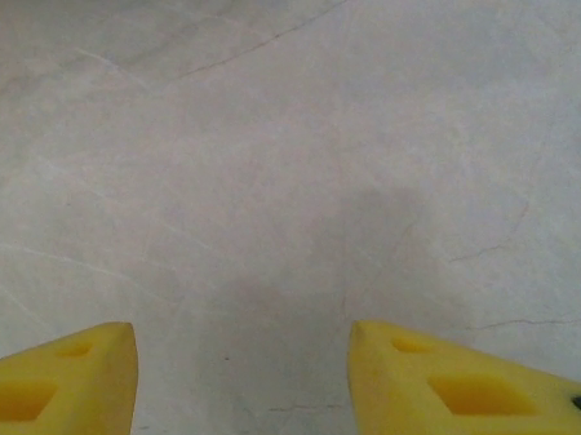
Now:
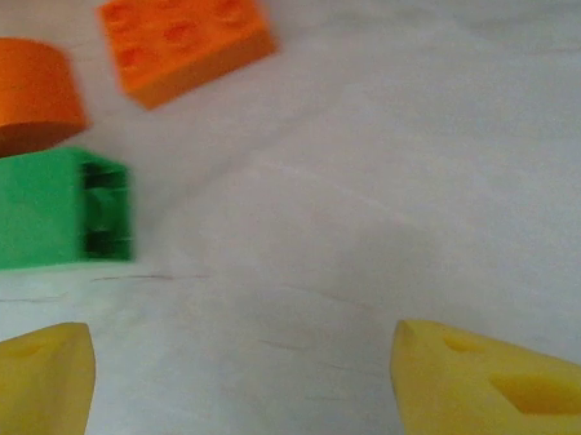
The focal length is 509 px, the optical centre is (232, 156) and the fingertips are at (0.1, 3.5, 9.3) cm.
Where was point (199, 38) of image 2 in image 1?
out of view
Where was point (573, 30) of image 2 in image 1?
[207, 47]
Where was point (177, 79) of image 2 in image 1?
out of view
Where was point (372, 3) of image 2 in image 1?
[38, 60]
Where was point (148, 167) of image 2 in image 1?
out of view
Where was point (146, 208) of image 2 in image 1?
out of view
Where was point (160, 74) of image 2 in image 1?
out of view
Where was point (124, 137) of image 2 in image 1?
out of view
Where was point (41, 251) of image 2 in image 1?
out of view
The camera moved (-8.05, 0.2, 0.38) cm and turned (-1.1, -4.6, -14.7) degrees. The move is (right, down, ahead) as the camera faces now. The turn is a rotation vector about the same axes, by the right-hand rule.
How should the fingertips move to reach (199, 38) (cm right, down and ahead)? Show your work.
Same point in image 1: out of view, so can't triangulate
Depth by eye ≈ 14.7 cm
Right of the camera = (x - centre x) × depth / focal length = (199 - 232) × 14.7 / 509 = -1.0 cm
Down from the camera = (y - centre y) × depth / focal length = (38 - 156) × 14.7 / 509 = -3.4 cm
From the fingertips = (right, down, depth) - fingertips = (-1.0, -3.4, 14.7) - (0.1, 3.5, 9.3) = (-1.1, -6.9, 5.4) cm
Between the fingers? no
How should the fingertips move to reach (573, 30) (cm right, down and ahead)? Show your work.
Same point in image 1: (207, 47)
Lens distortion: small
With the camera's turn undone = (207, 47) rotated by (1.1, 4.6, 14.7) degrees = (277, 39)
Shift in x = 277 - 573 = -296 px
Pixels from centre = 277 - 232 = 45 px
Depth = (focal length × move right - pixels from centre × move ahead) / shift = (509 × (-8.05) - 45 × 0.38) / (-296) = (-4097.45 - 17.1) / (-296) = -4114.55 / (-296) = 13.9 cm
Right of the camera = (x - centre x) × depth / focal length = (573 - 232) × 13.9 / 509 = 9.3 cm
Down from the camera = (y - centre y) × depth / focal length = (30 - 156) × 13.9 / 509 = -3.4 cm
From the fingertips = (right, down, depth) - fingertips = (9.3, -3.4, 13.9) - (0.1, 3.5, 9.3) = (9.2, -6.9, 4.6) cm
Between the fingers? no
